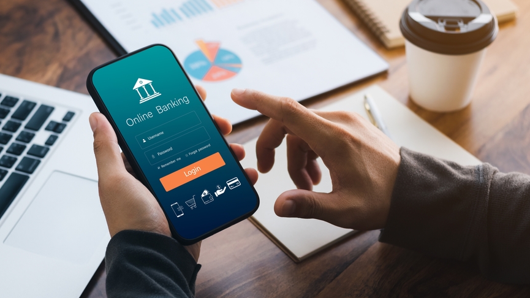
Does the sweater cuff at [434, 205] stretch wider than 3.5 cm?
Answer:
yes
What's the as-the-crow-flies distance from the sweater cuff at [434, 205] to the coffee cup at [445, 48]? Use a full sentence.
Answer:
The coffee cup at [445, 48] lies at a distance from the sweater cuff at [434, 205] of about 15 cm.
